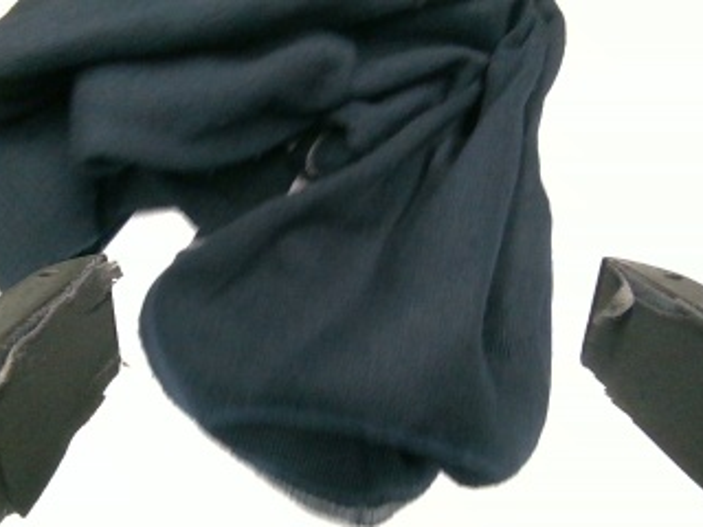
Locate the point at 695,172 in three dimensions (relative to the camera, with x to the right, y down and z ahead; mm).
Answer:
(179, -48, 262)

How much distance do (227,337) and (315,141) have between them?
111mm

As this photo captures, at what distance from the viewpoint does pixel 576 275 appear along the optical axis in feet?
0.77

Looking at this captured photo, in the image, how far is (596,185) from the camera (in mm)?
256

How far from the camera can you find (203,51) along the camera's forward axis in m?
0.20

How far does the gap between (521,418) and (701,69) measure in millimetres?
266

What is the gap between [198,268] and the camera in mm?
161

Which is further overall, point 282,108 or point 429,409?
point 282,108

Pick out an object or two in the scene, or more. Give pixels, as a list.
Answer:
- cloth [365, 352]

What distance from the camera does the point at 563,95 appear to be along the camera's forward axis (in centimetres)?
28.1

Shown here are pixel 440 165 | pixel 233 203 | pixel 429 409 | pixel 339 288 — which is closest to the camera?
pixel 429 409

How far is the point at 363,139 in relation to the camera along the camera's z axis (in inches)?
7.95

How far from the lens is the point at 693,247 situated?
24.3 cm

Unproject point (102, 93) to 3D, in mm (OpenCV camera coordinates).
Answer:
(-99, -67, 180)

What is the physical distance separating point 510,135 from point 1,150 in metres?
0.21

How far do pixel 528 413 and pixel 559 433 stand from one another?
6.8 centimetres

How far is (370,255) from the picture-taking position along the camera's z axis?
167mm

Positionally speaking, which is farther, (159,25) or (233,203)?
(233,203)
